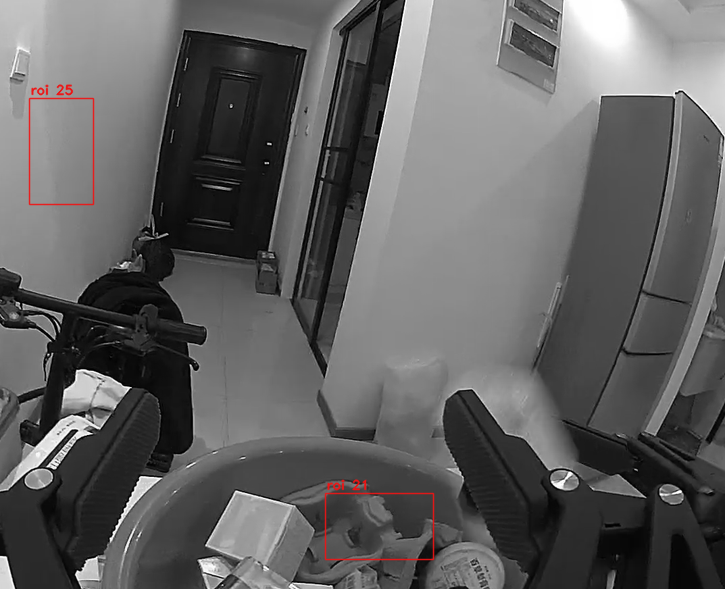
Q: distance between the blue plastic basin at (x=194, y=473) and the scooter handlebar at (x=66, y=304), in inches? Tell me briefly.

16.2in or so.

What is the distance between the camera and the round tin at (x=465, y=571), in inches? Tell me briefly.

That's 11.0in.

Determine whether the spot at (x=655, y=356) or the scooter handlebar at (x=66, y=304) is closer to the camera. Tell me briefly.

The scooter handlebar at (x=66, y=304) is nearer.

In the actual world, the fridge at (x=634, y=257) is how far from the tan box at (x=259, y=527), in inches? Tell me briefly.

It's about 66.4in.

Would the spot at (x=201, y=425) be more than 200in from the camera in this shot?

No.

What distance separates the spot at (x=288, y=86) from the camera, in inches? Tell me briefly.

The spot at (x=288, y=86) sits about 139.7in away.

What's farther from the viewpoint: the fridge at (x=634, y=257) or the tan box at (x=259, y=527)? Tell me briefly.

Farther: the fridge

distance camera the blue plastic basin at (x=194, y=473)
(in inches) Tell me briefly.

Close to 11.9in.

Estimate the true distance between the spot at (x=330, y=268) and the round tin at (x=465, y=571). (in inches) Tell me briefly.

Roughly 91.2in in a straight line.

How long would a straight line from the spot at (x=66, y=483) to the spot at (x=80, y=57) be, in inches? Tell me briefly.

Roughly 67.2in in a straight line.

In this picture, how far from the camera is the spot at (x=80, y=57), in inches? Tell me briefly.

The depth is 43.6in.

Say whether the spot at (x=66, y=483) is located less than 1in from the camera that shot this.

No.

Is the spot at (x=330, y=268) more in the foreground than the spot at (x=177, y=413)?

No.

